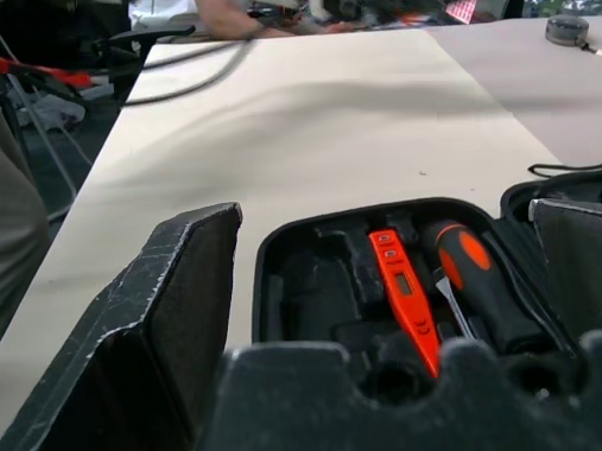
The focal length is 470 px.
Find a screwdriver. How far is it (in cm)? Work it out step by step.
Position in the image: (473, 272)
Edges: (464, 301), (501, 275)
Apparent span = √((501 - 464)² + (301 - 275)²) = 45 px
True span ≈ 2.4 cm
Depth = focal length × true span / apparent span = 470 × 2.4 / 45 = 25.1 cm
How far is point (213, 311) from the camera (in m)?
0.079
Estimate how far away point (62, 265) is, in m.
0.317
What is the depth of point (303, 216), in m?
0.348
